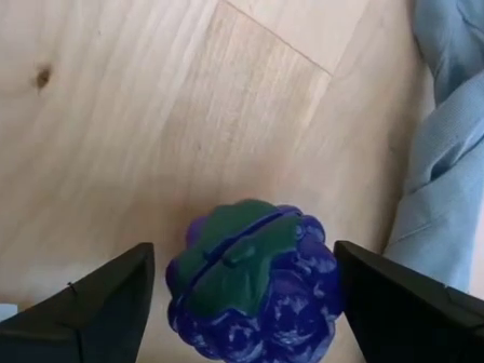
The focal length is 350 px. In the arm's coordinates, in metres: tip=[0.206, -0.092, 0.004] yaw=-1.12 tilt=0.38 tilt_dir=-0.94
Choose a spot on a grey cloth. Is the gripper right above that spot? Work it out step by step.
Grey cloth: pixel (470, 31)
Going straight down, the gripper lands at: (242, 255)
Offset right in the image: about 0.084 m
Offset up in the image: about 0.068 m
Image right, in the arm's axes = (cos(yaw), sin(yaw)) = (cos(-1.12), sin(-1.12)) = (0.436, -0.900)
Image up, in the arm's axes = (-sin(yaw), cos(yaw)) = (0.900, 0.436)
Move = offset right * image right + offset up * image up = 0.084 * (0.436, -0.900) + 0.068 * (0.900, 0.436) = (0.098, -0.046) m
Goal = tip + move = (0.206, -0.092) + (0.098, -0.046) = (0.304, -0.138) m
Length of the move = sqrt(0.098^2 + (-0.046)^2) = 0.108 m
Lined up (within 0.02 m)? 0.108 >= 0.02, so no
